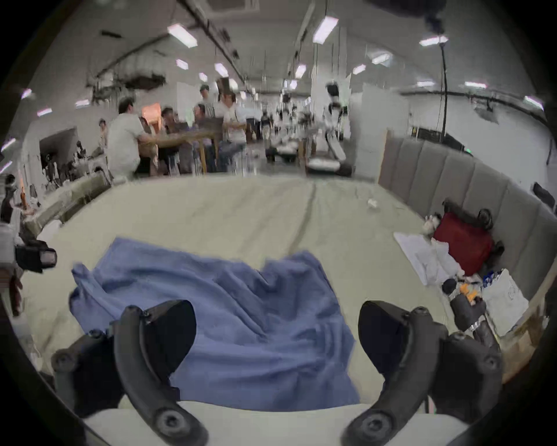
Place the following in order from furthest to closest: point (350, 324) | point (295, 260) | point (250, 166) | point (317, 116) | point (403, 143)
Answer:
point (250, 166) > point (317, 116) > point (403, 143) > point (295, 260) > point (350, 324)

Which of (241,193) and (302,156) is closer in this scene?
(241,193)

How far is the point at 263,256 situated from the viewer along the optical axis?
383 millimetres

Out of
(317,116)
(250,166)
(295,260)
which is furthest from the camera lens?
(250,166)

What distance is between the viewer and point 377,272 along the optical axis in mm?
343

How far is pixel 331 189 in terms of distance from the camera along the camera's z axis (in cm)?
81.1

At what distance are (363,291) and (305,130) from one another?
373.5 cm

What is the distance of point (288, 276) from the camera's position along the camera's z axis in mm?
291

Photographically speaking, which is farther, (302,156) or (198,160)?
(302,156)

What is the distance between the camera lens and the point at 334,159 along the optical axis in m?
2.361

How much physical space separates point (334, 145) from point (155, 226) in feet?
8.000

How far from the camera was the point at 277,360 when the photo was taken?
0.180 meters

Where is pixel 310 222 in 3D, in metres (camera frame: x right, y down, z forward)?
(0.101, -0.001, 0.519)

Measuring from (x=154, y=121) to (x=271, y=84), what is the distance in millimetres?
5367

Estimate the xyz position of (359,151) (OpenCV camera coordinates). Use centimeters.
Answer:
(144.4, -127.8, 253.9)

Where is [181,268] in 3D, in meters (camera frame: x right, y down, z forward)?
(-0.216, 0.100, 0.318)

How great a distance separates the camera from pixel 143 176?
4.780ft

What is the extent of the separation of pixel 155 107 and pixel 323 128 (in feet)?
22.827

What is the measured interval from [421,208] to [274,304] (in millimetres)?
790

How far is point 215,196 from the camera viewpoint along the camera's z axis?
67.1cm

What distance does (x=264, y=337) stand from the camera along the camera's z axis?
0.211 m

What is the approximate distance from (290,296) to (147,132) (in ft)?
7.685

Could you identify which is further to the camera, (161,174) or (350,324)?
(161,174)
